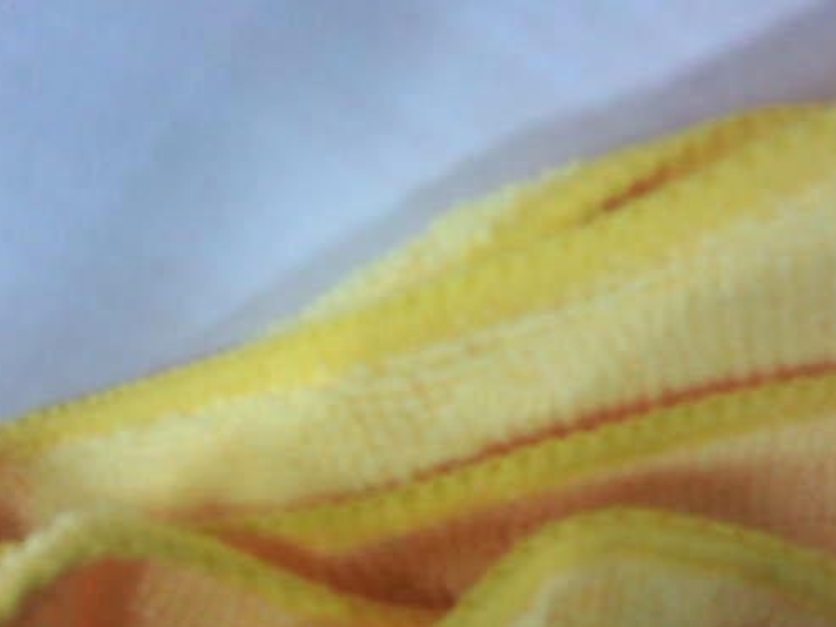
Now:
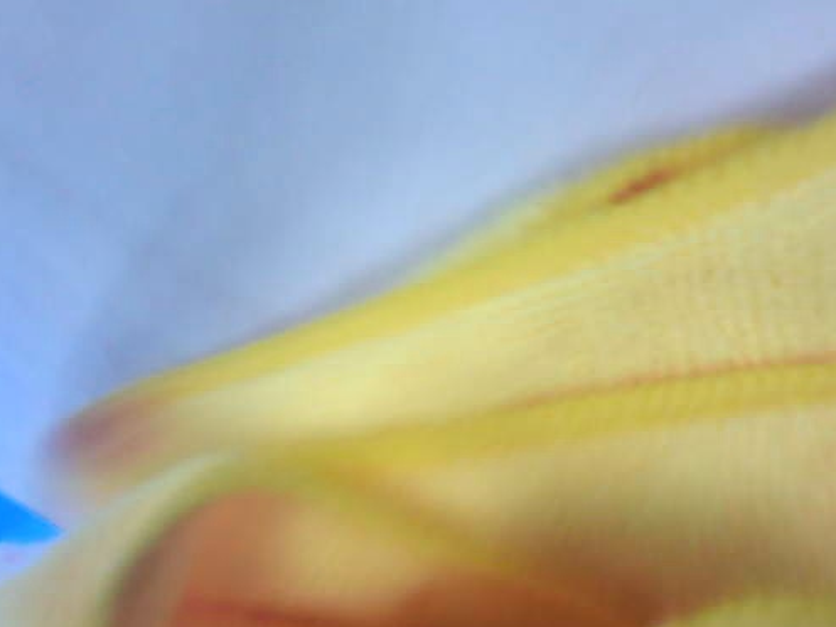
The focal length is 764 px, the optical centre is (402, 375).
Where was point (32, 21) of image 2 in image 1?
out of view
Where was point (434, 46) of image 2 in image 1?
out of view
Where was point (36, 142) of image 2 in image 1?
out of view
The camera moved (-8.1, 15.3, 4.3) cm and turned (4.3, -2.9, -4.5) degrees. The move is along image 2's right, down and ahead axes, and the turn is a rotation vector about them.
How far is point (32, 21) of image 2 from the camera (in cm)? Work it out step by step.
Match in image 1: out of view, so can't triangulate
Depth by eye ≈ 9.8 cm
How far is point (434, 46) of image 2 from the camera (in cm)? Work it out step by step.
Match in image 1: out of view, so can't triangulate
Depth by eye ≈ 9.3 cm
